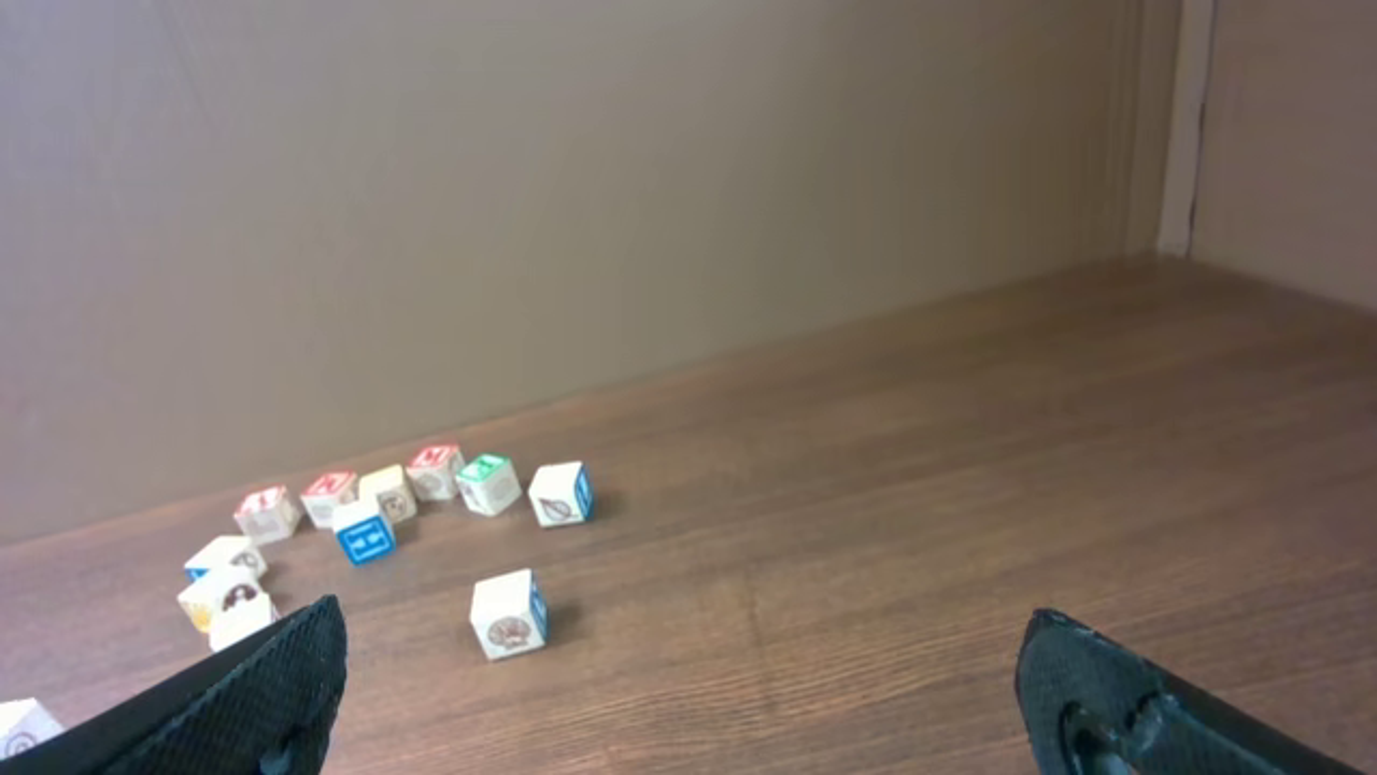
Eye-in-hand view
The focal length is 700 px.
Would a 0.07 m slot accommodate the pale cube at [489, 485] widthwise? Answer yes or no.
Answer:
Yes
